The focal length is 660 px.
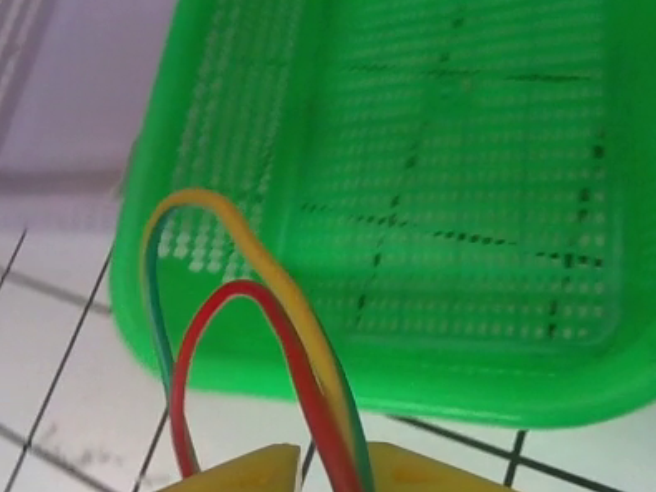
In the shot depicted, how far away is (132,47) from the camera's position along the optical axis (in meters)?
0.530

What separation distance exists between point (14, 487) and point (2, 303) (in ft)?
0.458

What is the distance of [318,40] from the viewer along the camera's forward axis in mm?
438

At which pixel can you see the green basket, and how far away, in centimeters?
(449, 163), 36.8 centimeters

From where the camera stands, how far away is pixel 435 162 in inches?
14.64

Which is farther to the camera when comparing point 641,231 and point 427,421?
point 427,421

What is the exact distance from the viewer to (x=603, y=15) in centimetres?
35.8

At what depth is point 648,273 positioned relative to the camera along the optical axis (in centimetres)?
27.7

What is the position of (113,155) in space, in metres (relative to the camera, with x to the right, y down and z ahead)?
(-0.163, -0.069, 0.494)

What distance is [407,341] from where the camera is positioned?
1.120 feet

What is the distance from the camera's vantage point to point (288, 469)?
0.270 feet

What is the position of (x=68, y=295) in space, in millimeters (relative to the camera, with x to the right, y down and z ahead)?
(-185, 35, 465)

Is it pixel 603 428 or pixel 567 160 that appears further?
pixel 567 160

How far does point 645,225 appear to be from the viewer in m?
0.295

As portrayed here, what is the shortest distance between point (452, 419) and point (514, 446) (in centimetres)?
9.4

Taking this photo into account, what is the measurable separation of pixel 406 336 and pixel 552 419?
0.438 feet

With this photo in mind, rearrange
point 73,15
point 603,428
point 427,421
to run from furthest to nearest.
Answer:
point 73,15
point 427,421
point 603,428

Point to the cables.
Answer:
(313, 329)

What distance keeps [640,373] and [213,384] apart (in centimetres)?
16.2
